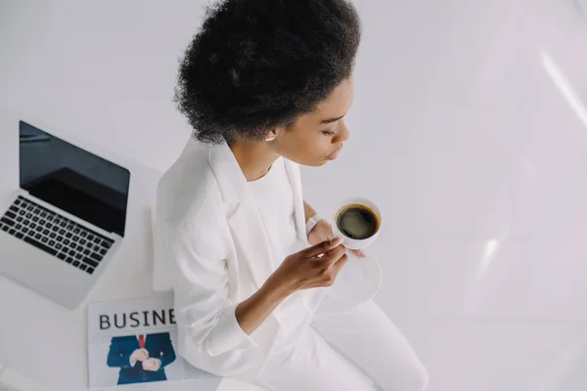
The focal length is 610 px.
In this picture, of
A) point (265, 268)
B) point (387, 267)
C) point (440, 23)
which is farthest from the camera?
point (440, 23)

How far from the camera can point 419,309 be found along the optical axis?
1971mm

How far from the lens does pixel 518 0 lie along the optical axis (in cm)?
260

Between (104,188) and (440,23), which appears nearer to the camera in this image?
(104,188)

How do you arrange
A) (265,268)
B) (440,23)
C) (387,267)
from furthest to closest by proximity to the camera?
1. (440,23)
2. (387,267)
3. (265,268)

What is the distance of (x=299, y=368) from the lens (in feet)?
4.89

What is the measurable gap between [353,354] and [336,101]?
91cm

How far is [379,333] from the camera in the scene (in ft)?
5.42

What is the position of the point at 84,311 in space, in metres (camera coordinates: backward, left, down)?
(-1.45, 0.50, 0.28)

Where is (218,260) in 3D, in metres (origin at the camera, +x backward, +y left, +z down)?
(-1.21, 0.15, 0.13)

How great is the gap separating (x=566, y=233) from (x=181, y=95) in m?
1.61

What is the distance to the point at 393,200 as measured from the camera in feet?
6.98

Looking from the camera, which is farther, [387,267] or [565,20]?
[565,20]

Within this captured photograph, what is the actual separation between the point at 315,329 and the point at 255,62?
1018 millimetres

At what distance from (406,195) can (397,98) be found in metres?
0.40

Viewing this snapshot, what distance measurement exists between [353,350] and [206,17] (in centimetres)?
103

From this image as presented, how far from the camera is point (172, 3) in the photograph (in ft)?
7.88

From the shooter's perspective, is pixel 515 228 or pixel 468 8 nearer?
pixel 515 228

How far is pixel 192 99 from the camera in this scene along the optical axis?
3.44 feet

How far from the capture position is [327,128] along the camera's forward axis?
1.09 metres

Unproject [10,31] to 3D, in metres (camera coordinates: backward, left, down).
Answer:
(-2.20, 1.02, -0.59)

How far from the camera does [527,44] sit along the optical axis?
249 cm

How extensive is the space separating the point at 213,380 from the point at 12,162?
76 cm
